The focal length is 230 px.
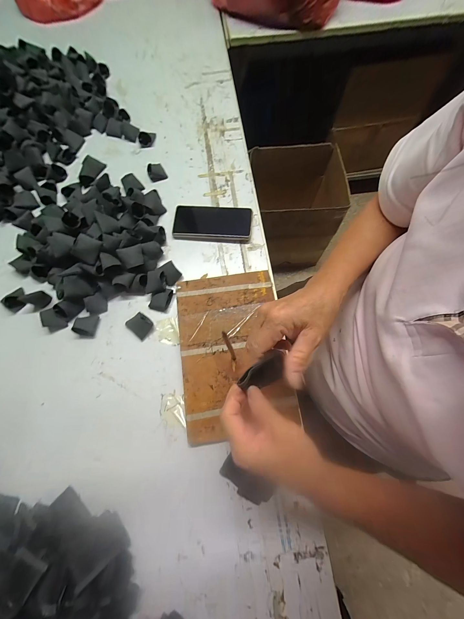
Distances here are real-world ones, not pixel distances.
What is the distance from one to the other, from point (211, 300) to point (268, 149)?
0.86 m

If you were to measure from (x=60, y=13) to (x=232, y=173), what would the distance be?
801 millimetres

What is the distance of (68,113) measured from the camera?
55.2cm

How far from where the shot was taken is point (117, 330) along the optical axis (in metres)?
0.43

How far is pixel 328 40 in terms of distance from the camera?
70.6cm

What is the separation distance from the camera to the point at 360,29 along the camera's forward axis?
70.4cm

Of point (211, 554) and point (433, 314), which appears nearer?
point (433, 314)

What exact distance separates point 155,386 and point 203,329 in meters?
0.12

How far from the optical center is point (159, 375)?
1.320ft

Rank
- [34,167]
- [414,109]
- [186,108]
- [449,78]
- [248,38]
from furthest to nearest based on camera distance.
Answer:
[414,109] > [449,78] > [248,38] > [186,108] > [34,167]

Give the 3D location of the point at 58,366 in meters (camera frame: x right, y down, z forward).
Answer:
(-0.308, 0.100, 0.412)

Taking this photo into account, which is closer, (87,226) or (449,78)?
(87,226)

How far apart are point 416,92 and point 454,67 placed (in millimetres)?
119

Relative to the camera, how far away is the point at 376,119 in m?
1.01

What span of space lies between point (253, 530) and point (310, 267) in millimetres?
1179

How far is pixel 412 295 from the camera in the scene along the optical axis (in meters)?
0.22

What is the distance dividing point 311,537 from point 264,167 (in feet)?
3.97

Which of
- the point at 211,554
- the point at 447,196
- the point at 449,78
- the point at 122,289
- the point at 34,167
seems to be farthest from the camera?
the point at 449,78

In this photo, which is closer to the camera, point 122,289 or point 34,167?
point 122,289

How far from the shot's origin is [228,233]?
0.47 meters

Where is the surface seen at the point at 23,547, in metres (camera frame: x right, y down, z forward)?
(-0.273, 0.310, 0.304)

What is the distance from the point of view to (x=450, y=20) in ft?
2.32

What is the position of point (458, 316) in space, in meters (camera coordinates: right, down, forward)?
(0.181, 0.006, 0.186)
